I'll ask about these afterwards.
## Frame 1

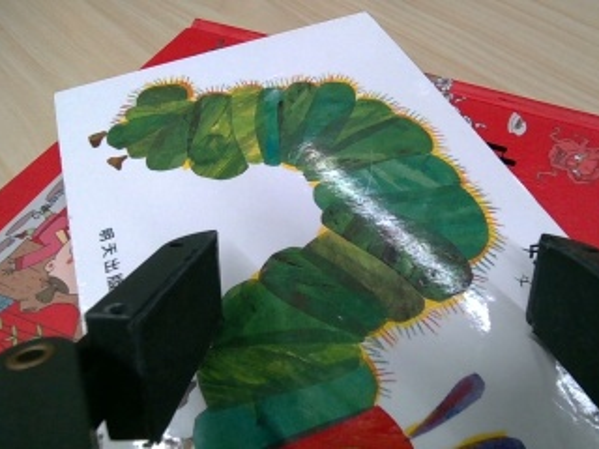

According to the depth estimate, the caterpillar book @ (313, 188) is 12.2cm from the camera.
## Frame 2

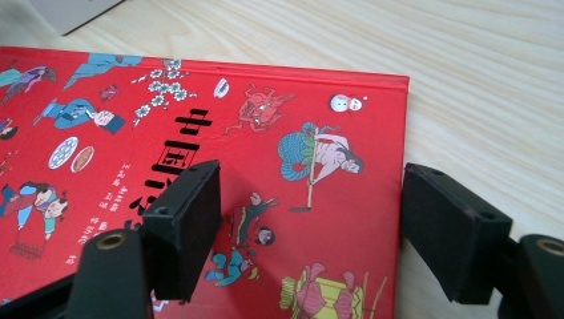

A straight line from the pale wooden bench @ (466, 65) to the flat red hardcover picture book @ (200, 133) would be 13.2cm long.
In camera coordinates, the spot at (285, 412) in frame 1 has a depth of 9.0cm.
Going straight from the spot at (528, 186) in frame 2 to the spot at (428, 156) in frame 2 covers 3.6cm.
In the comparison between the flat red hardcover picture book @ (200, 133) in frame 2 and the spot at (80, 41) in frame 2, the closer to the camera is the flat red hardcover picture book @ (200, 133) in frame 2.
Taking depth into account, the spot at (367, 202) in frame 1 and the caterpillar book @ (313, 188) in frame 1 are 1.7cm apart.
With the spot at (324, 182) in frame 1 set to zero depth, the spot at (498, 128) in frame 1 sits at 2.7cm.
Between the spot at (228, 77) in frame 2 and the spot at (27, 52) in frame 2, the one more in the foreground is the spot at (228, 77) in frame 2.
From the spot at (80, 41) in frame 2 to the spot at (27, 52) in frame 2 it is 3.1cm.
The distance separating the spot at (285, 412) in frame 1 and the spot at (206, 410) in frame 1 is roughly 1.7cm.
